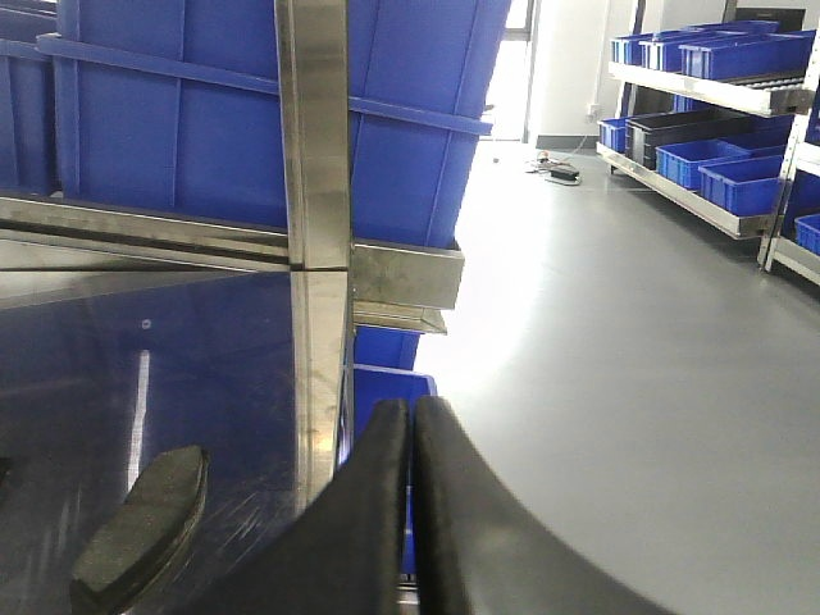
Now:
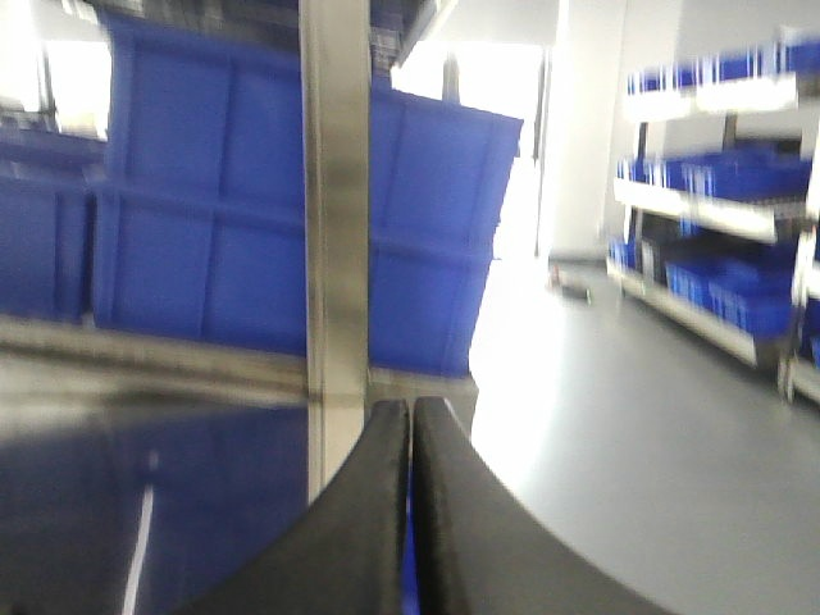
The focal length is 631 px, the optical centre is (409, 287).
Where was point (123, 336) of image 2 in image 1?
[95, 208]
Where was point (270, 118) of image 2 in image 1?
out of view
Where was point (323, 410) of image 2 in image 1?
[306, 281]
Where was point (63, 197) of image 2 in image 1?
[15, 59]
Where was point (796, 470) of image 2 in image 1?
[769, 341]
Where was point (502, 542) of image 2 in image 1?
on the gripper
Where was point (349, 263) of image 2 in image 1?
[326, 127]
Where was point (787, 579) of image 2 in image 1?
[753, 439]
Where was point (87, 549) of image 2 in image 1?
[73, 410]
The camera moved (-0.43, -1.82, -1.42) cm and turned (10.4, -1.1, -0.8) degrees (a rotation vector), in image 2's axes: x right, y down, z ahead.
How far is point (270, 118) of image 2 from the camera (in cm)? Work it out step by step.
In image 1: out of view, so can't triangulate
Estimated depth ≈ 68.8 cm
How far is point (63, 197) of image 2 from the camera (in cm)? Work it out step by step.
In image 1: (15, 59)
Lens distortion: small
Corrected for the turn = (15, 59) rotated by (-10.4, 1.1, 0.8) degrees = (52, 179)
Disparity in y = 179 - 197 = -18 px
Pixels from centre = 179 - 287 = -108 px
Depth = (focal length * move down - pixels from centre * move ahead) / disparity = (631 * (-1.82) - (-108) * (-1.42)) / (-18) = (-1148.42 - 153.36) / (-18) = -1301.78 / (-18) = 72.3 cm
